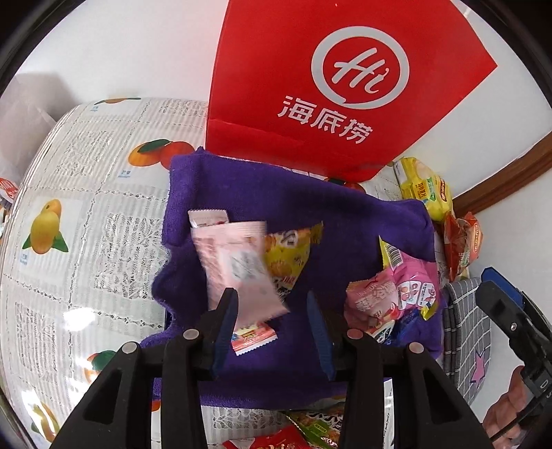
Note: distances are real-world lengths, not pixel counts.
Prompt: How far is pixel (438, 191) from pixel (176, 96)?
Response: About 476 millimeters, straight-line.

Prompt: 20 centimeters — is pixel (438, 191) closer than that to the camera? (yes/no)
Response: no

